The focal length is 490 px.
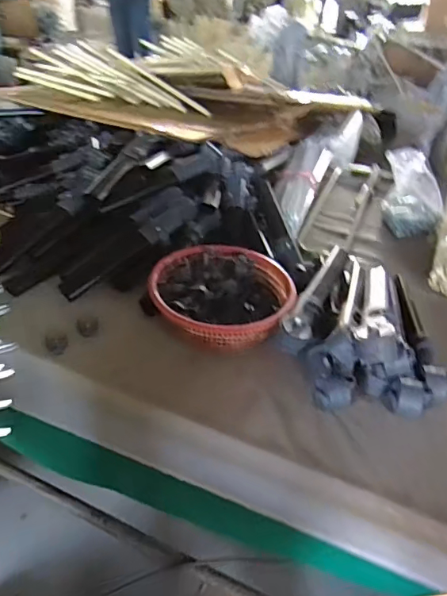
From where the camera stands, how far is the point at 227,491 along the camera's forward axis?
3.094ft

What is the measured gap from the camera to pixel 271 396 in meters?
0.93

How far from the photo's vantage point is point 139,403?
91.5 centimetres

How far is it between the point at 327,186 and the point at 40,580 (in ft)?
4.90

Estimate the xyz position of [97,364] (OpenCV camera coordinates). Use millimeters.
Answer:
(-243, 129, 952)

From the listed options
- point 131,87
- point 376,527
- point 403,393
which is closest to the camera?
point 376,527

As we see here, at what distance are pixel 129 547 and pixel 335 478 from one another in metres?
0.76

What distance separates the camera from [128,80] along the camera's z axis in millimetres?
2020

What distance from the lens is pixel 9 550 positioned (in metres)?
1.46

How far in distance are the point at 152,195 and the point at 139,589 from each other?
102.5cm

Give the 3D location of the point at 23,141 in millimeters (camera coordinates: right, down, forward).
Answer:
(-702, -548, 1724)

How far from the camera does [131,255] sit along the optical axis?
1.19 m

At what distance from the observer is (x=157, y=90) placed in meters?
1.96

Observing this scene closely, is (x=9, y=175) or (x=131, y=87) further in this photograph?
(x=131, y=87)

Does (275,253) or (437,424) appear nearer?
(437,424)

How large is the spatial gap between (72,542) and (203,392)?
71.4 cm

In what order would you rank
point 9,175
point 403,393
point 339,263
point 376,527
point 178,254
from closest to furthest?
point 376,527 < point 403,393 < point 178,254 < point 339,263 < point 9,175

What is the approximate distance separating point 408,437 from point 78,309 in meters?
0.72

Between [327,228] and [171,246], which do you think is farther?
[327,228]

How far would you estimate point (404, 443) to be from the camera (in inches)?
34.84

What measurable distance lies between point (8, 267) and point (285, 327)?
66.3 cm

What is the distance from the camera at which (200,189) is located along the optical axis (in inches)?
55.57

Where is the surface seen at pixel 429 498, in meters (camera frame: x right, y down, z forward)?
(0.325, 0.317, 0.781)
